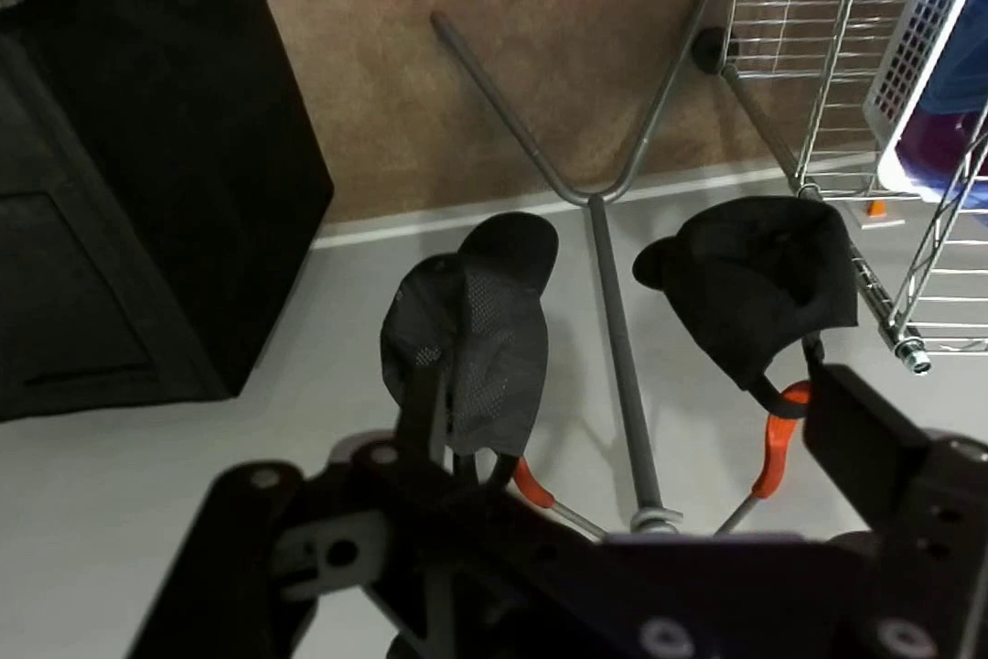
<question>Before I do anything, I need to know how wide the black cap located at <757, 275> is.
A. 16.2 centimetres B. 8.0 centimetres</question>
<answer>A. 16.2 centimetres</answer>
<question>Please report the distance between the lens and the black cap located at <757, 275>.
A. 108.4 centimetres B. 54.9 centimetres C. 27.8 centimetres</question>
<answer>B. 54.9 centimetres</answer>
